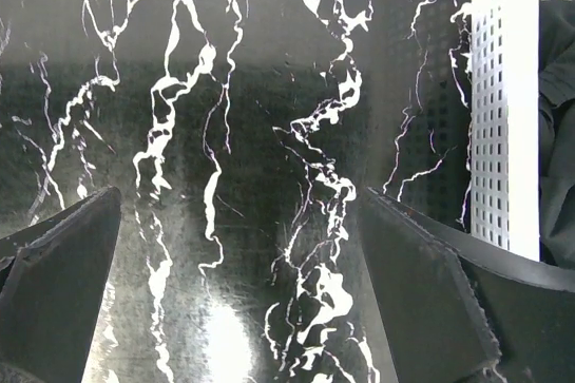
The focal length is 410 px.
40 centimeters forward along the gripper axis — would that still leave it short of the black cloth at (557, 13)?
1) Yes
2) No
Answer:
2
Operator question: is the black cloth at (557, 13) on the right of the gripper?
1) Yes
2) No
Answer:
1
